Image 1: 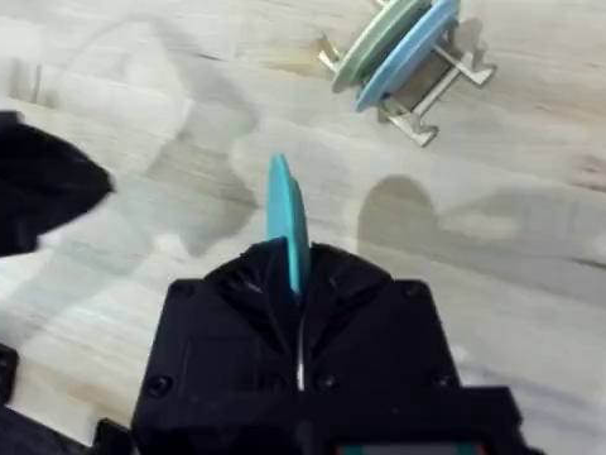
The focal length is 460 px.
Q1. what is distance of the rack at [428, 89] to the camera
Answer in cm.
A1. That's 40.4 cm.

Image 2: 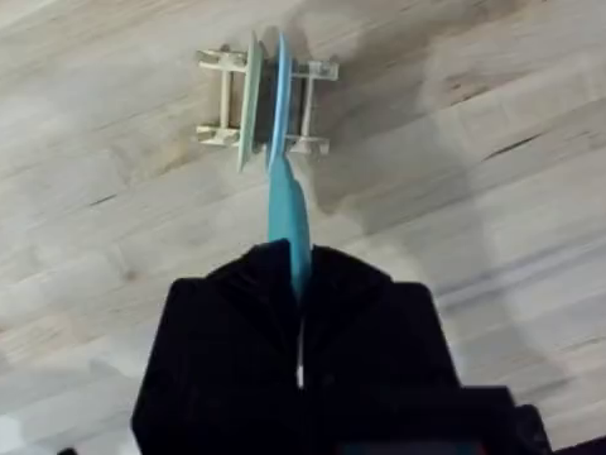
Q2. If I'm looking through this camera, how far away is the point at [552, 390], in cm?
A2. 50.8 cm, roughly.

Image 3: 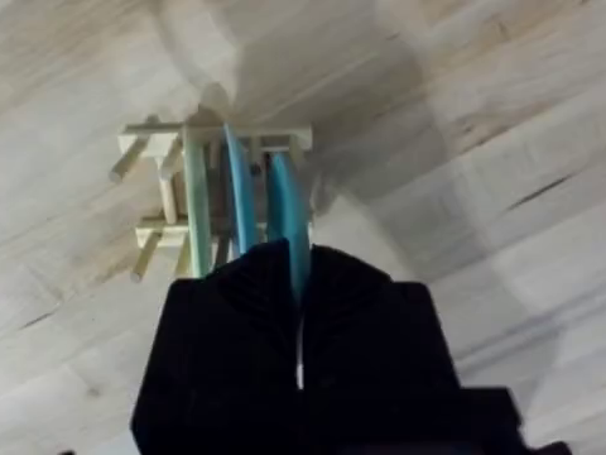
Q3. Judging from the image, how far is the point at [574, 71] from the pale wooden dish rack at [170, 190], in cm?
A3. Somewhere around 28.7 cm.

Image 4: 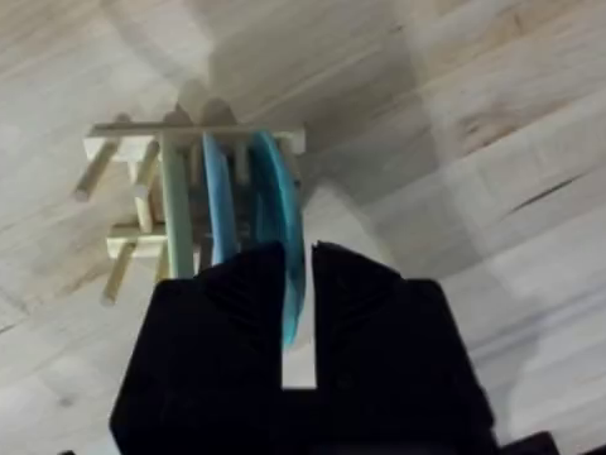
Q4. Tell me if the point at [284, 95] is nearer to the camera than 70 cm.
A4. yes

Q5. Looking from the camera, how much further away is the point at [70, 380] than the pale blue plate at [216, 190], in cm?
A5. I'd say 15.2 cm.

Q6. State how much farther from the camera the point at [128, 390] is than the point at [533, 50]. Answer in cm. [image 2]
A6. I'd say 10.4 cm.

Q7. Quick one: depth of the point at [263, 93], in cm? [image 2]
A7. Maybe 42.7 cm.

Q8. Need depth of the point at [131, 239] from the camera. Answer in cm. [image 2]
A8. I'd estimate 47.6 cm.

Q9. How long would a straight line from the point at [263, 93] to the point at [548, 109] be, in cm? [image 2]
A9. Roughly 26.5 cm.

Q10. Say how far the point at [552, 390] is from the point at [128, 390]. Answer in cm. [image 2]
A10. Around 46.8 cm, point to point.

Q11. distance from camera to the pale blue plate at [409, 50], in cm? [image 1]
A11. Depth: 30.5 cm.

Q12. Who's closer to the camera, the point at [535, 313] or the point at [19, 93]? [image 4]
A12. Going with the point at [19, 93].

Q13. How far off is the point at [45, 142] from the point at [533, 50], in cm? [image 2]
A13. Just about 47.1 cm.

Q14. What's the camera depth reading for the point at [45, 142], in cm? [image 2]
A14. Around 45.2 cm.

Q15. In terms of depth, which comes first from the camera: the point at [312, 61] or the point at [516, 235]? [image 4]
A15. Looks like the point at [312, 61].

